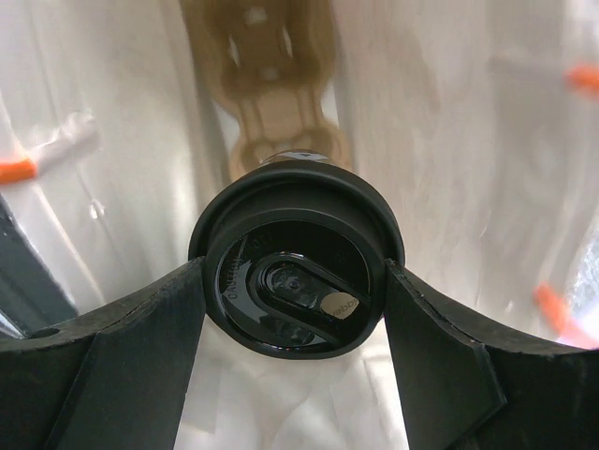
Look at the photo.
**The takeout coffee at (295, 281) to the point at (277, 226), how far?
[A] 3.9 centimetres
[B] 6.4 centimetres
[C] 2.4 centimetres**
[C]

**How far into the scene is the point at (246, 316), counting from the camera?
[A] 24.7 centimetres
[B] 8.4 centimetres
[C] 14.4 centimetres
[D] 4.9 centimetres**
[C]

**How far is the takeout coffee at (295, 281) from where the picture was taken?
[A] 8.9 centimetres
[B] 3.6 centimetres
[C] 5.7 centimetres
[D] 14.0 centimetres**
[D]

